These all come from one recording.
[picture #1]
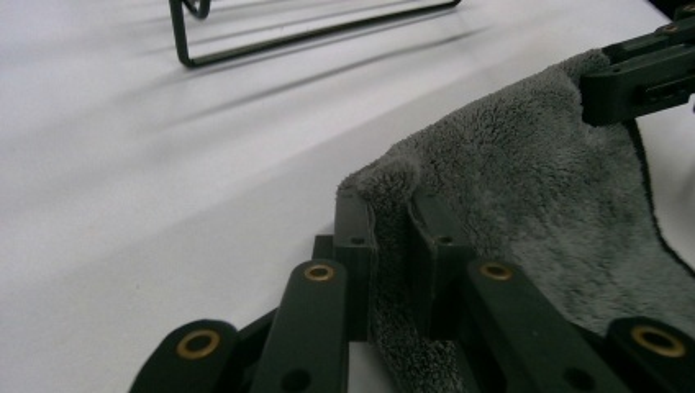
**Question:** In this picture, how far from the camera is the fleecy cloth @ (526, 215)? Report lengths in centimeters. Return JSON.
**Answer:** {"result_cm": 15.0}

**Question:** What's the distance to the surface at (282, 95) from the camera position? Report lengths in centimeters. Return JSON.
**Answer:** {"result_cm": 16.6}

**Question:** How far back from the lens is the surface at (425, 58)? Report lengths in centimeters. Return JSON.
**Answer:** {"result_cm": 21.4}

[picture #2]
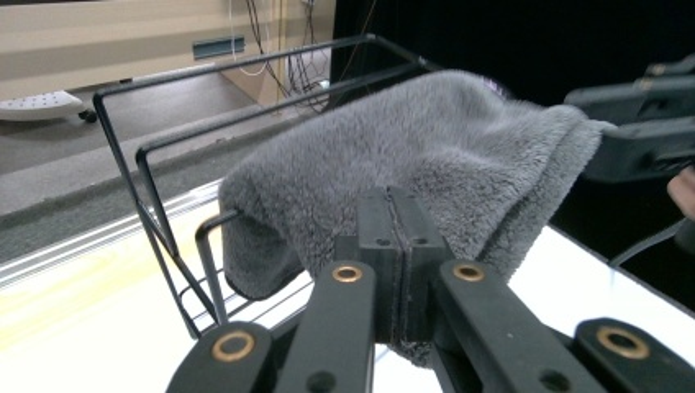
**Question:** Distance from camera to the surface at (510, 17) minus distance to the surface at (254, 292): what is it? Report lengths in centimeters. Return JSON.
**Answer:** {"result_cm": 96.5}

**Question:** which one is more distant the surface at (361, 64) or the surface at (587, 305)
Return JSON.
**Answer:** {"result": "surface at (361, 64)"}

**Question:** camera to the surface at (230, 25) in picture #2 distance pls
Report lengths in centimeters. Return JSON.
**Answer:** {"result_cm": 137.8}

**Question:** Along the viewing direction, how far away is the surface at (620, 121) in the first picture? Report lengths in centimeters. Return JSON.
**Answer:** {"result_cm": 16.7}

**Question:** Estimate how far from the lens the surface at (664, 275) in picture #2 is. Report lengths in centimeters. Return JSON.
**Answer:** {"result_cm": 103.5}

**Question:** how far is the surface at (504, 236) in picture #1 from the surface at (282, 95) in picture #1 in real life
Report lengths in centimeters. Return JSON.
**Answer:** {"result_cm": 11.5}

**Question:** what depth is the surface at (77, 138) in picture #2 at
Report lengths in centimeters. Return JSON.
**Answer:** {"result_cm": 144.2}

